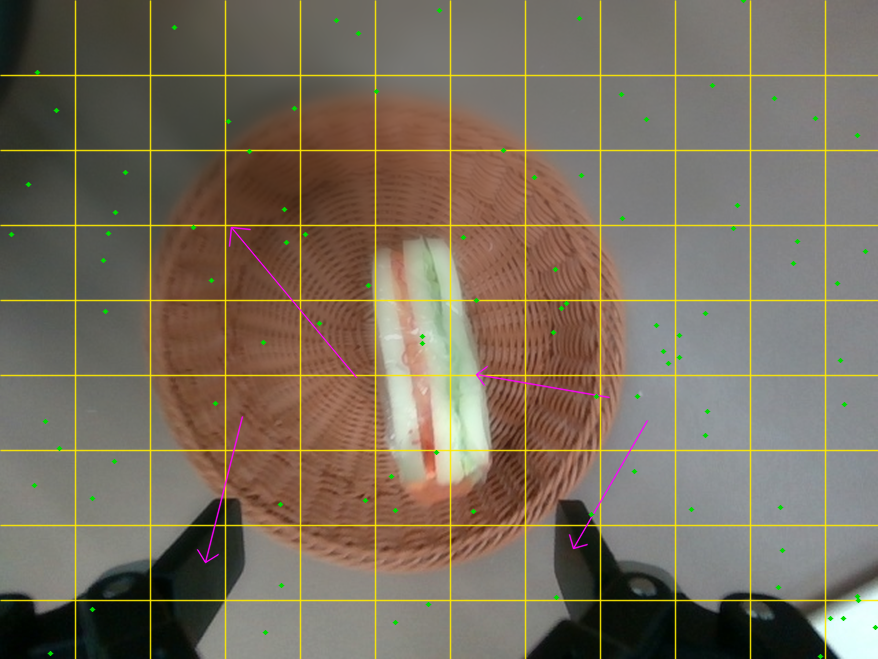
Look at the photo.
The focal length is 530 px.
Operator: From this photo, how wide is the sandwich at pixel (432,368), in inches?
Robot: 2.0 inches.
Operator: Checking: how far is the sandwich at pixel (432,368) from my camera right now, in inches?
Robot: 10.8 inches.
